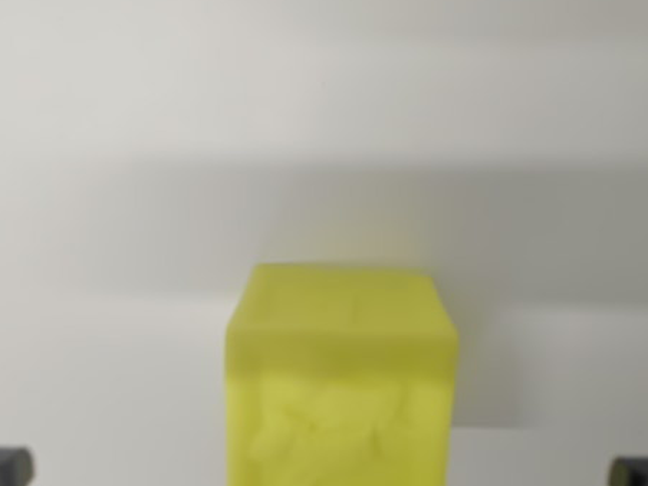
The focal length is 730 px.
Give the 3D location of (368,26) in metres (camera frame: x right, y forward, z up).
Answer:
(0.012, 0.204, 0.060)

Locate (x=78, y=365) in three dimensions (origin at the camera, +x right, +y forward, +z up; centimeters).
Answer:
(-7.8, 22.9, -3.9)

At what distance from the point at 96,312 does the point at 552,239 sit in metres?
0.140

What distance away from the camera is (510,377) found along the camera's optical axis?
228 mm

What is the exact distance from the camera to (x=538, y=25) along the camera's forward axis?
0.204 meters

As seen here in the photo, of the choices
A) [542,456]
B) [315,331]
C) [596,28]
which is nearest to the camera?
[315,331]

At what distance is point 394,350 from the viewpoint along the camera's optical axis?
168 millimetres

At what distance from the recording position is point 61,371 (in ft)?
0.753

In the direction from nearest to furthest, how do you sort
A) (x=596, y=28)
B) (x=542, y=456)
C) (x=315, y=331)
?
(x=315, y=331), (x=596, y=28), (x=542, y=456)

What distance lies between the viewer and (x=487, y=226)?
0.217 meters

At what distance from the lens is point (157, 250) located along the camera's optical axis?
22.0cm

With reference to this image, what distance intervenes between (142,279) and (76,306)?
0.023 meters

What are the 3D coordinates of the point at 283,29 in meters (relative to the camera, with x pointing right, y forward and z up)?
(-0.011, 0.205, 0.059)

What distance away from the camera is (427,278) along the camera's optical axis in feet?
0.703

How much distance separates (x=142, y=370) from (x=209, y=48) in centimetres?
10.0

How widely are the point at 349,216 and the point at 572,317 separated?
0.076 metres

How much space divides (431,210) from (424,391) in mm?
65

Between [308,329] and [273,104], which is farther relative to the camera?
[273,104]

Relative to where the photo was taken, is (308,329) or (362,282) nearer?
(308,329)

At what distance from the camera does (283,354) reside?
170mm

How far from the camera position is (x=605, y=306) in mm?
222

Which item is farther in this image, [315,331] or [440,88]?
[440,88]

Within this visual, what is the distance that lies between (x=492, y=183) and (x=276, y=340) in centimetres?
8.5
